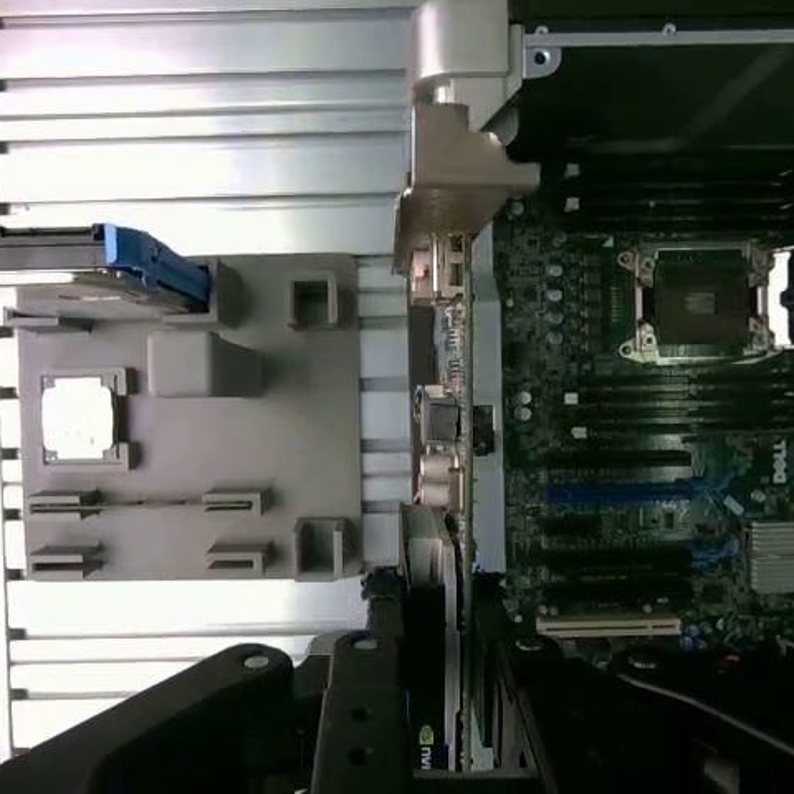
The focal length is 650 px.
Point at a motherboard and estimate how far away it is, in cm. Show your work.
Position in the image: (718, 450)
Endpoints: (711, 162), (711, 647)
Size in the image = 647 - 162 = 485 px
Real size: about 30.1 cm
Distance = focal length * real size / size in the image = 650 * 30.1 / 485 = 40.3 cm
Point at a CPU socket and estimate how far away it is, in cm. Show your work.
Position in the image: (700, 290)
Endpoints: (636, 303), (765, 301)
Size in the image = sqrt((765 - 636)^2 + (303 - 301)^2) = 129 px
Real size: about 7.9 cm
Distance = focal length * real size / size in the image = 650 * 7.9 / 129 = 39.8 cm
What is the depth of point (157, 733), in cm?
8.2
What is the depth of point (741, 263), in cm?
39.7
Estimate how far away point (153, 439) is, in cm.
41.3
